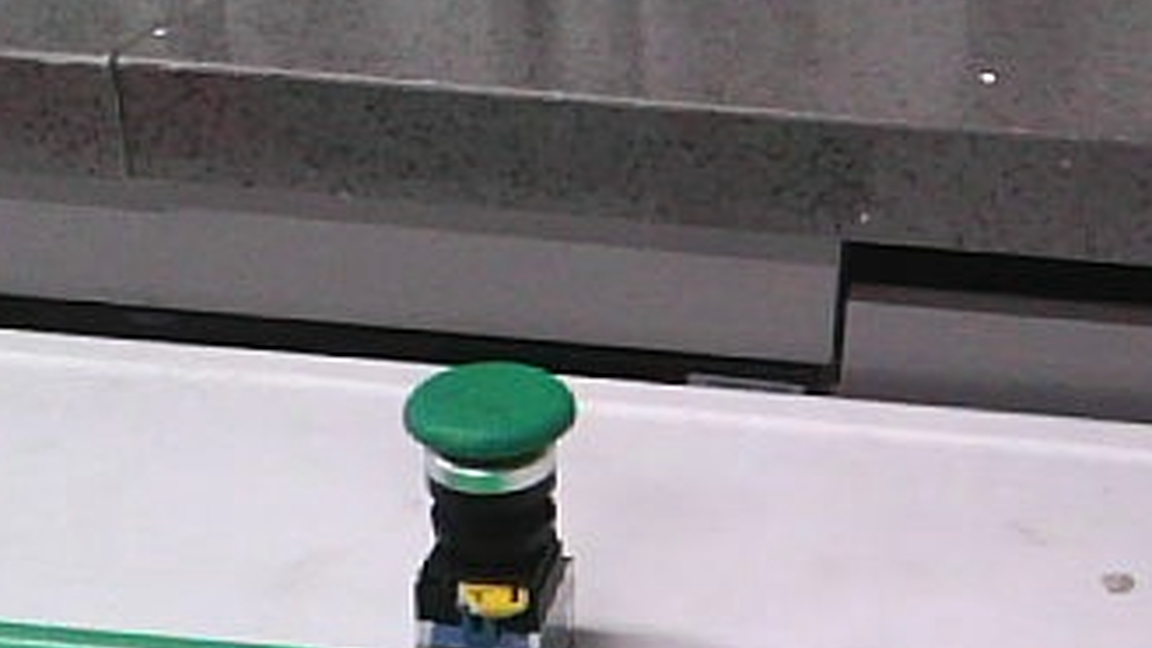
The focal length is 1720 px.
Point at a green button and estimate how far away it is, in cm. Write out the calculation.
Pixel: (481, 411)
Opposite edges: (408, 424), (571, 401)
Apparent size = √((571 − 408)² + (424 − 401)²) = 165 px
Real size ≈ 3.6 cm
Depth = focal length × real size / apparent size = 1720 × 3.6 / 165 = 37.5 cm
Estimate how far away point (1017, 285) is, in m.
0.550
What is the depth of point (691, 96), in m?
0.517
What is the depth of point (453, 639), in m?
0.394
